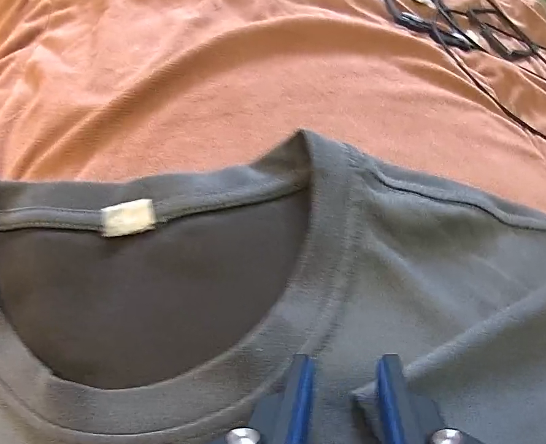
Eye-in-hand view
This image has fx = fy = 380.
point [221, 433] vs the grey T-shirt at pixel [461, 271] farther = the grey T-shirt at pixel [461, 271]
shallower of point [522, 95] and point [232, 240] = point [232, 240]
more distant: point [179, 35] or point [46, 424] = point [179, 35]
